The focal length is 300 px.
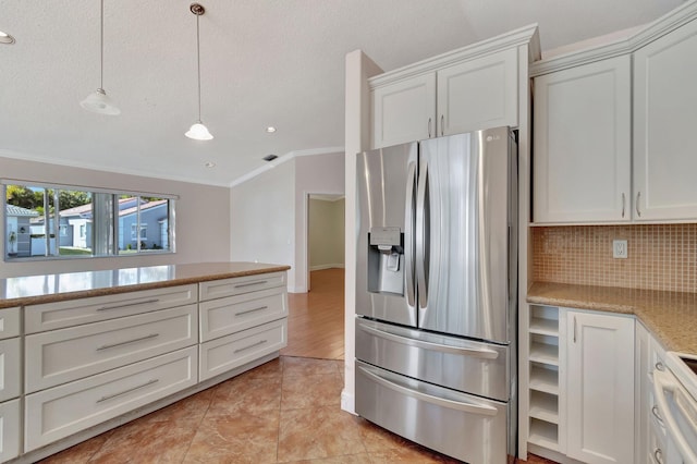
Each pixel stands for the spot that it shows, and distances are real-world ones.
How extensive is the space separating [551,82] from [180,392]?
3.20 meters

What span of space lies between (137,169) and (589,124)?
710 centimetres

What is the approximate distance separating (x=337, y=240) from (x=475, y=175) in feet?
31.9

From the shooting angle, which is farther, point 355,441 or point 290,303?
point 290,303

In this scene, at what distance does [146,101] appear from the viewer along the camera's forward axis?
3.79m

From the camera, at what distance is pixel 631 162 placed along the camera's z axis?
5.26ft

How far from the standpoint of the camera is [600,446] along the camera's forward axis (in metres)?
1.47

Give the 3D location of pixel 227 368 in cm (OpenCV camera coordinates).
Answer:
(-97, 110, 245)

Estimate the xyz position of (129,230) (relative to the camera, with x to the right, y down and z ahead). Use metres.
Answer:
(-4.52, -0.03, 6.28)

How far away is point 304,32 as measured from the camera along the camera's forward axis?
8.92ft

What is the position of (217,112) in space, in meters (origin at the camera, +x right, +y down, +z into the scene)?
(-1.82, -1.66, 4.24)

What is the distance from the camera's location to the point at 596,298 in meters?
1.57

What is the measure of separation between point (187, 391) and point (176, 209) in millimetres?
5557

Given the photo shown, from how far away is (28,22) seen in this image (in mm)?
2453

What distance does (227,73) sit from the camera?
336 cm

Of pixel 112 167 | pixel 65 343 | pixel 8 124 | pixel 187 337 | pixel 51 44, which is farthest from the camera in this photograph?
pixel 112 167

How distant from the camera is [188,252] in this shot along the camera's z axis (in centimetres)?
706

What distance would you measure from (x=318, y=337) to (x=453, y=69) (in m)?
3.07

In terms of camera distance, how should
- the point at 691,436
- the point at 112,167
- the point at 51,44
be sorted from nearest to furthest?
the point at 691,436
the point at 51,44
the point at 112,167

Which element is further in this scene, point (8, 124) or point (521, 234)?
point (8, 124)

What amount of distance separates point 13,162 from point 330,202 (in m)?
7.75

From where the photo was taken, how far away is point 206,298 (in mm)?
2293
